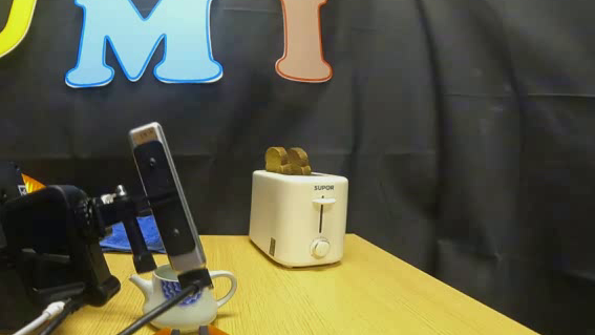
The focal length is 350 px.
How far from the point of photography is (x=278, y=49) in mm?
764

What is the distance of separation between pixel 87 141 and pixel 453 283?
2.971 ft

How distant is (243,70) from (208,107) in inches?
5.11

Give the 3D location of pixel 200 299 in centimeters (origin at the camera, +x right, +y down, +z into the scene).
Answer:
(-9.1, 15.4, 30.8)

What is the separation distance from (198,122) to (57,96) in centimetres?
33.3

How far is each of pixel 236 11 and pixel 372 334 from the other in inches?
30.49

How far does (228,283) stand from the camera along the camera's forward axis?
44.0cm

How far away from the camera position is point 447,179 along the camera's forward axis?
0.76 meters

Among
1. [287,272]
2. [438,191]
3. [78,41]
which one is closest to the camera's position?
[287,272]

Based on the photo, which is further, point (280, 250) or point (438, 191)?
point (438, 191)

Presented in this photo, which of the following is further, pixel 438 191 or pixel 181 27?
pixel 438 191

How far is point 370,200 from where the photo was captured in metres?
0.84

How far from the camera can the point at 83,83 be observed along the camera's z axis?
0.60 metres

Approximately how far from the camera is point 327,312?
1.240 ft

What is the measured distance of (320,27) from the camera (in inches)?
31.78

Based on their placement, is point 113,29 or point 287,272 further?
point 113,29

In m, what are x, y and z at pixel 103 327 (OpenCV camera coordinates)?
(-0.185, 0.188, 0.263)

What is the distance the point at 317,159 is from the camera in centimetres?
81.1

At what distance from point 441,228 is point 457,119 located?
0.29 meters

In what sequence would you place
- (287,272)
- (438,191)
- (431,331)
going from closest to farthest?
(431,331)
(287,272)
(438,191)

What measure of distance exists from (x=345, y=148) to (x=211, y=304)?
1.955 ft

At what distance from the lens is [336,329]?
33.5 cm

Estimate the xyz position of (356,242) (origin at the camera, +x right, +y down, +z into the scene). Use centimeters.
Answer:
(14.2, 18.7, 75.0)
